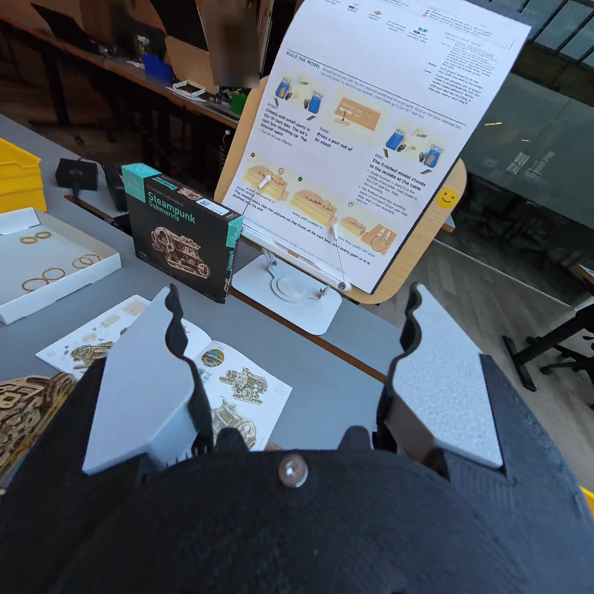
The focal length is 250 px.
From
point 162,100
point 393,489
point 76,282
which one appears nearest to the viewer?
point 393,489

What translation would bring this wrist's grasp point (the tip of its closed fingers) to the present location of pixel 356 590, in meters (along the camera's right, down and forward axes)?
(0.010, 0.057, -0.116)

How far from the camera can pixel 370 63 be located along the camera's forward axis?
0.326m

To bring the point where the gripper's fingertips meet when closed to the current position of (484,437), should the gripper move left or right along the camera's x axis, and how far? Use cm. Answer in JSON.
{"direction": "right", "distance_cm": 4.6}

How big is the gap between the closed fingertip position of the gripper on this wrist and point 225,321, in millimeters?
316

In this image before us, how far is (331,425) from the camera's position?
1.196ft

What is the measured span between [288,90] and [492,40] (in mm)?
263

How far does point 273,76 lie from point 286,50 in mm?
34

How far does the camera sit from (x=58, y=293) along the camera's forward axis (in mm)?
363

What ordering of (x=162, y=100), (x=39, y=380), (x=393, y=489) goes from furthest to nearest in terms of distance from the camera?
1. (x=162, y=100)
2. (x=39, y=380)
3. (x=393, y=489)

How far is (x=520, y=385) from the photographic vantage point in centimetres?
184.2

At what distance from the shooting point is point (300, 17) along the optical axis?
339 mm

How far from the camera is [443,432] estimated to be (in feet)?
0.198

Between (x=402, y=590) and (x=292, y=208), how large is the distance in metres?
0.399

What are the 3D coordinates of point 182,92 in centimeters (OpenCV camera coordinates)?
(-77.5, -138.9, 168.9)

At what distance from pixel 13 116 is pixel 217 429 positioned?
3.547 m

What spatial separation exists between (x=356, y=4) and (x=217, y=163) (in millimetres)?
2566

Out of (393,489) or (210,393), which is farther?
(210,393)

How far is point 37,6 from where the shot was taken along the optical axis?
5.173 ft

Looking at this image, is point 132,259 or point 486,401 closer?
point 486,401

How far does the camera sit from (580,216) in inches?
118.36

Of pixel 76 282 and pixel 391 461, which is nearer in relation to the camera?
pixel 391 461

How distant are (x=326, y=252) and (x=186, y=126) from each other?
353.4cm

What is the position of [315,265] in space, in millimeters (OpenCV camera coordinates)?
(29, -50, 394)

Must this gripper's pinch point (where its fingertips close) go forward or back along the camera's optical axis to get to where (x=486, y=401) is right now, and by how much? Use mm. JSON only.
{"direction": "back", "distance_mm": 86}

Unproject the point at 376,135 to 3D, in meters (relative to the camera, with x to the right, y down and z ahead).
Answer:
(0.107, -0.219, 0.337)

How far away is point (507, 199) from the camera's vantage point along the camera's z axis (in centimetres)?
323.0
